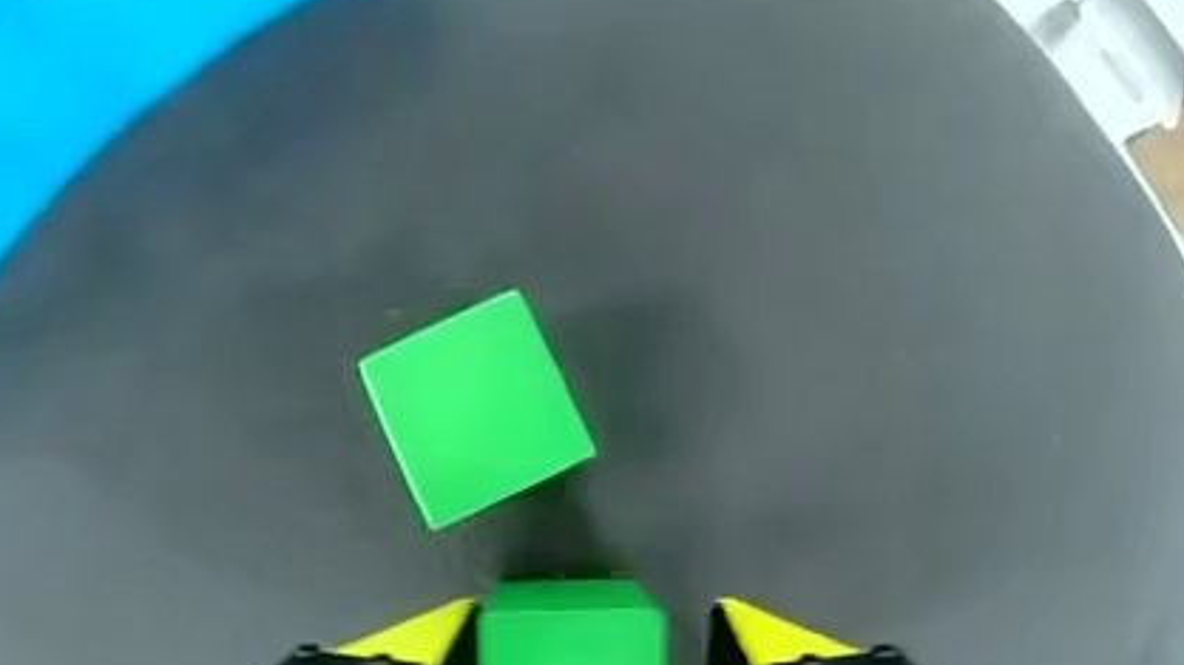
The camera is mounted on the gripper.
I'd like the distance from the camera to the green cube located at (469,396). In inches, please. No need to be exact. About 3 in.
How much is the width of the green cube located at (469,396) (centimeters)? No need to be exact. About 3 cm.
